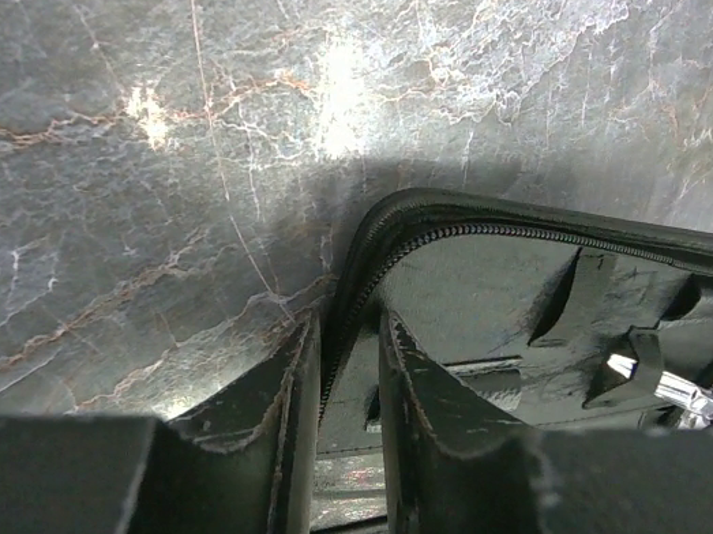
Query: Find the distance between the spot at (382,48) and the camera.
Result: 12.8 centimeters
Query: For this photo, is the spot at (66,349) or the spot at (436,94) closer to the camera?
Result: The spot at (66,349)
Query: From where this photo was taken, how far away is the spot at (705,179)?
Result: 30.1 centimeters
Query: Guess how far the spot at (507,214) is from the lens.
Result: 15.5 centimeters
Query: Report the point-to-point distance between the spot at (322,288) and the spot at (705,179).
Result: 26.3 centimeters
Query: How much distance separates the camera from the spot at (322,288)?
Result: 15.0 centimeters
